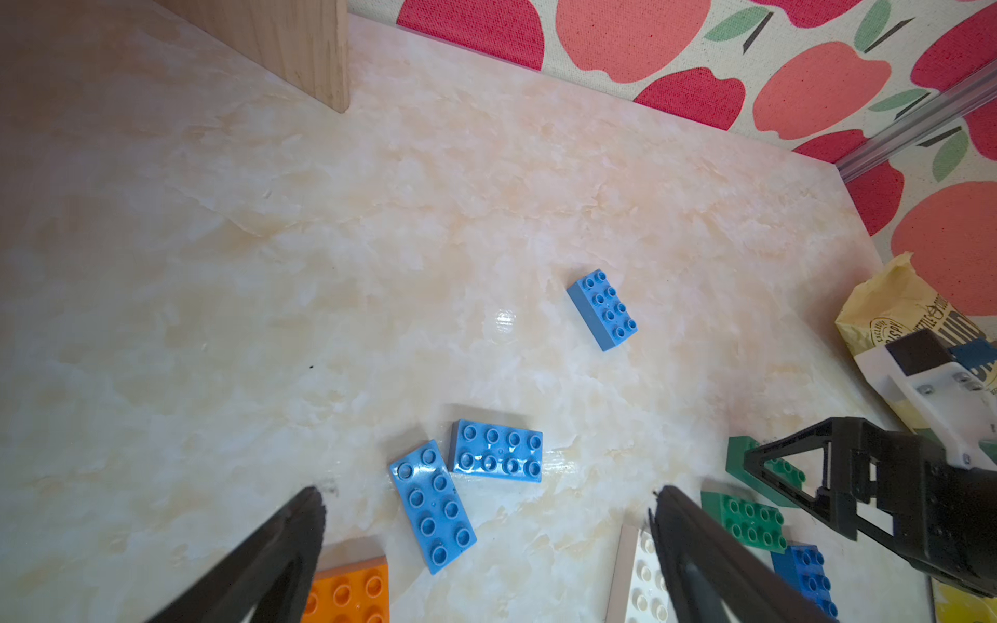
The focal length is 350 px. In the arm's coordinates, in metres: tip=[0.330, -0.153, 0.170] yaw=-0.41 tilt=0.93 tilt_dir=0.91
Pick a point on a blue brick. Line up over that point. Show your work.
Blue brick: at (434, 509)
Going straight down, the gripper lands at: (419, 484)
Offset right in the image ≈ 0.010 m
Offset up in the image ≈ -0.013 m
Image right, in the arm's axes = (cos(yaw), sin(yaw)) = (cos(-0.41), sin(-0.41)) = (0.917, -0.399)
Image up, in the arm's axes = (-sin(yaw), cos(yaw)) = (0.399, 0.917)
Move = offset right × image right + offset up × image up = 0.010 × (0.917, -0.399) + (-0.013) × (0.399, 0.917) = (0.004, -0.016) m
Goal = tip + move = (0.330, -0.153) + (0.004, -0.016) = (0.334, -0.169) m
Length of the move = √(0.004² + (-0.016)²) = 0.016 m
Lined up already (within 0.02 m)? 0.016 < 0.02, so yes
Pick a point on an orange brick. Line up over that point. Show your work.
Orange brick: at (348, 598)
Going straight down, the gripper lands at: (419, 484)
Offset right in the image ≈ -0.033 m
Offset up in the image ≈ -0.052 m
Image right, in the arm's axes = (cos(yaw), sin(yaw)) = (cos(-0.41), sin(-0.41)) = (0.917, -0.399)
Image up, in the arm's axes = (-sin(yaw), cos(yaw)) = (0.399, 0.917)
Move = offset right × image right + offset up × image up = -0.033 × (0.917, -0.399) + (-0.052) × (0.399, 0.917) = (-0.051, -0.035) m
Goal = tip + move = (0.330, -0.153) + (-0.051, -0.035) = (0.279, -0.188) m
Length of the move = √((-0.051)² + (-0.035)²) = 0.062 m
Lined up already (within 0.02 m)? 0.062 ≥ 0.02, so no
